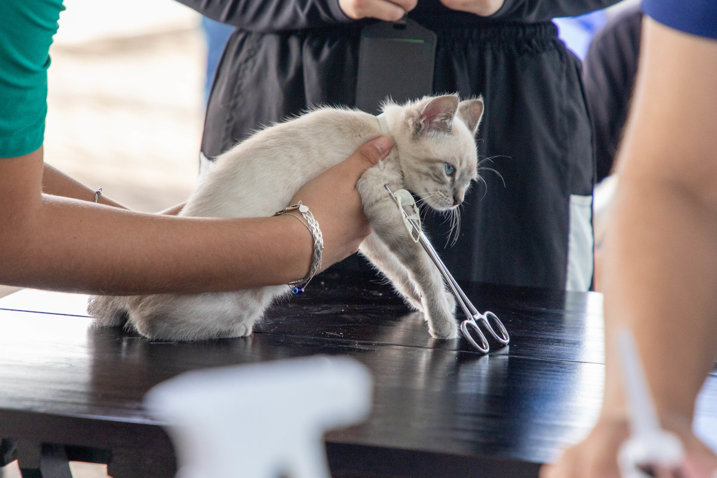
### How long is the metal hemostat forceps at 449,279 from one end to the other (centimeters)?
I'd say 14.6 cm.

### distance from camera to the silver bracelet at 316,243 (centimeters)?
Roughly 69.3 cm from the viewpoint.

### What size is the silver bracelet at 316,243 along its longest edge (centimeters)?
It measures roughly 6.7 cm.

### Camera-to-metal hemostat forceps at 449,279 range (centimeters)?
About 67.5 cm.

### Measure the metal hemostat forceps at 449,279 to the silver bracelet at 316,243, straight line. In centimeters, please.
That's roughly 10.1 cm.

